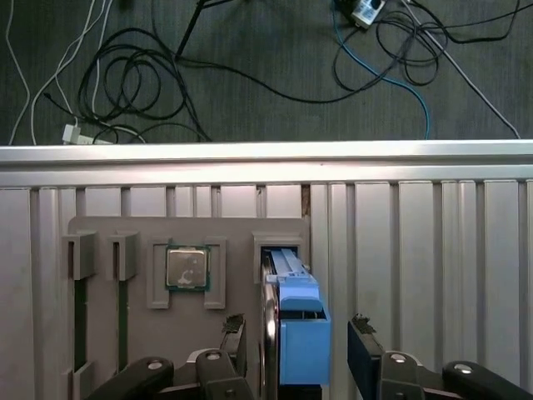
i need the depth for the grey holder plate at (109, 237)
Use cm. I'd say 25.9 centimetres.
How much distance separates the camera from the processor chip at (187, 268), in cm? Maybe 27.1 centimetres.
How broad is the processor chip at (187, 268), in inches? I'd say 1.4 inches.
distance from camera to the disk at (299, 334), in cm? Roughly 13.4 centimetres from the viewpoint.
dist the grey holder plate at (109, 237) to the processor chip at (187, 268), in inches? They're about 2.6 inches apart.
